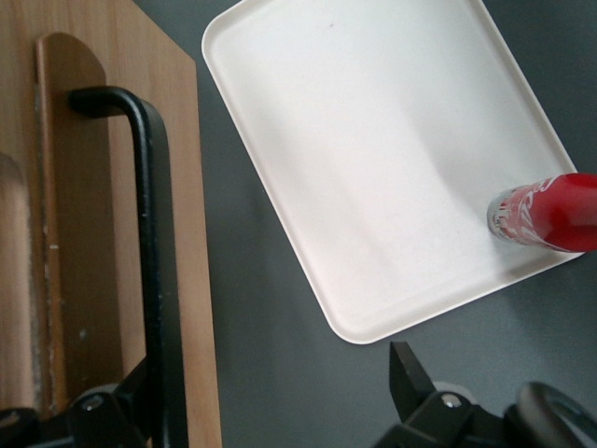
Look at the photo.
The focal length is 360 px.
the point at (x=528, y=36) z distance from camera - 33.8 cm
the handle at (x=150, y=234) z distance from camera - 11.9 cm
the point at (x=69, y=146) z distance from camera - 13.2 cm
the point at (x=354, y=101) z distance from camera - 37.3 cm
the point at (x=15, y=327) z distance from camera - 11.9 cm
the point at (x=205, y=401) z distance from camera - 19.7 cm
